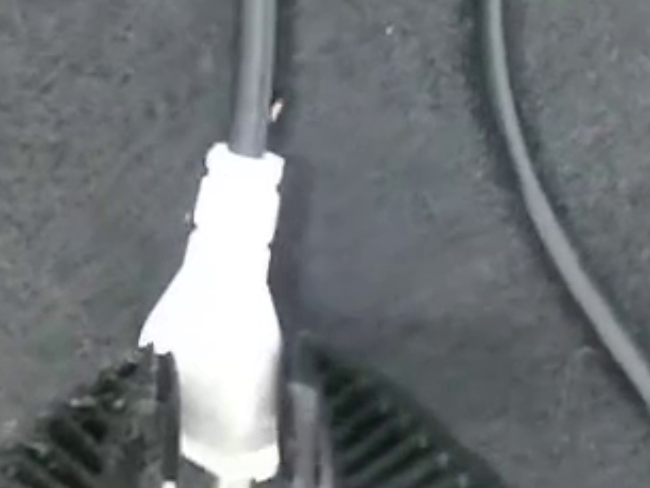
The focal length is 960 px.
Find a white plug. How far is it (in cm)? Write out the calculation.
Location: (216, 322)
Opposite edges: (152, 346), (280, 348)
Span in the image = sqrt((280 - 152)**2 + (348 - 346)**2) = 128 px
Actual span ~ 1.7 cm
Distance = focal length * actual span / span in the image = 960 * 1.7 / 128 = 12.8 cm
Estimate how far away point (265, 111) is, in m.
0.115
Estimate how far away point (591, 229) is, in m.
0.123
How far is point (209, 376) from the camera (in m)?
0.123
